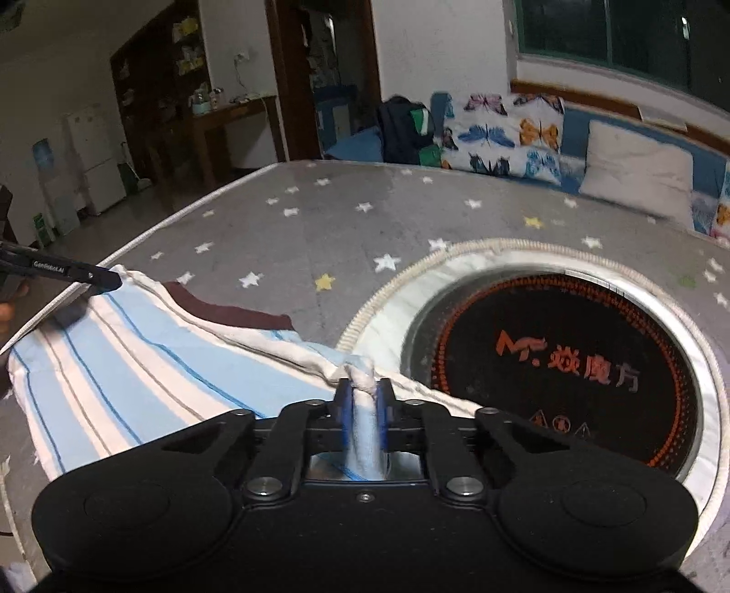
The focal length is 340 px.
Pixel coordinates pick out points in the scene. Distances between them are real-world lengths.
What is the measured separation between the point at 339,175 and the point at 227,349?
428 mm

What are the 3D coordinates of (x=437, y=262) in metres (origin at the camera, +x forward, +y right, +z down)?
(0.309, 0.065, -0.038)

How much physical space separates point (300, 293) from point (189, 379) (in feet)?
0.43

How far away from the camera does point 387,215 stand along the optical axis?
0.40 m

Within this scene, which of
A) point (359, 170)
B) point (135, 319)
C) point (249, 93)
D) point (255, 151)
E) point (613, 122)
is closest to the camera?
point (135, 319)

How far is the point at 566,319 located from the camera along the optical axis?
0.787 ft

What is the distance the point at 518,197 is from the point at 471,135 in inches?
48.55

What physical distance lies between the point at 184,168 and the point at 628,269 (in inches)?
165.75

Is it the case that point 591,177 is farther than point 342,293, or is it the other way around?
point 591,177

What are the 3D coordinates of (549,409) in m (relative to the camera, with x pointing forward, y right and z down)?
(0.181, 0.112, 0.065)

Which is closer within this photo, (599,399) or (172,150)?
(599,399)

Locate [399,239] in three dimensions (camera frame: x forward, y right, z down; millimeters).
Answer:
(351, 34, -68)

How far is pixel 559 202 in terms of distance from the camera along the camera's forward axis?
1.329 feet

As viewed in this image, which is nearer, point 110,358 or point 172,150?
point 110,358

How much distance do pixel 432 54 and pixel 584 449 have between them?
6.884ft

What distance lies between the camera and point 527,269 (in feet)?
0.97

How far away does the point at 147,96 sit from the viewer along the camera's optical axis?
9.429 ft

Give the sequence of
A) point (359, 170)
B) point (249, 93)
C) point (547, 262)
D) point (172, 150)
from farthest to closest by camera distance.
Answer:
point (172, 150) > point (249, 93) > point (359, 170) > point (547, 262)

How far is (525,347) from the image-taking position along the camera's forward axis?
0.22 meters

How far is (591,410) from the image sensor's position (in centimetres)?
17.5

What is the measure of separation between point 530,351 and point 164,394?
243 mm

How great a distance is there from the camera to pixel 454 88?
5.286ft

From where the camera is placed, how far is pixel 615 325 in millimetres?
226
